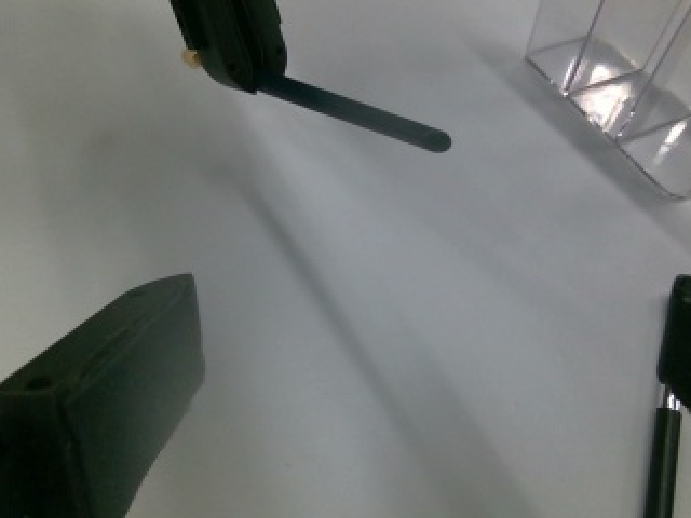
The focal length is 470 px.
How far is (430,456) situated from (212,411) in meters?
0.077

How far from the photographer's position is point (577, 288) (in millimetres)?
183

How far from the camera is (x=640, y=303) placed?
17.8cm

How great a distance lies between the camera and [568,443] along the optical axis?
152mm

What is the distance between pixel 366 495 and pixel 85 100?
0.810 ft

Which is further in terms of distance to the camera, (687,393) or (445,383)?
(445,383)

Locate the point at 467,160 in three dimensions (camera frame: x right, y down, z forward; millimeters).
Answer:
(60, -48, 226)

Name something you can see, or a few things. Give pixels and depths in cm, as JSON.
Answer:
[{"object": "holder", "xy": [664, 98], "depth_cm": 19.0}]

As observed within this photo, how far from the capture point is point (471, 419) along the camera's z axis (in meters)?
0.159

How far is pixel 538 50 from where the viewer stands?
0.255 metres

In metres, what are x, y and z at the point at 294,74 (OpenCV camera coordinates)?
(-0.028, -0.105, 0.270)

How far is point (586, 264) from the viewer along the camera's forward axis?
189 mm

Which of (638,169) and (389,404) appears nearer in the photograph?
(389,404)

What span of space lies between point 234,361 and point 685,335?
0.470 feet

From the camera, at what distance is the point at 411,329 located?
0.179 meters

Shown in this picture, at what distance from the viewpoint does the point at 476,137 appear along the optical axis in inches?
9.24

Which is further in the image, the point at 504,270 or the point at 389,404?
the point at 504,270

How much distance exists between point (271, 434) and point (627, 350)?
0.134 m
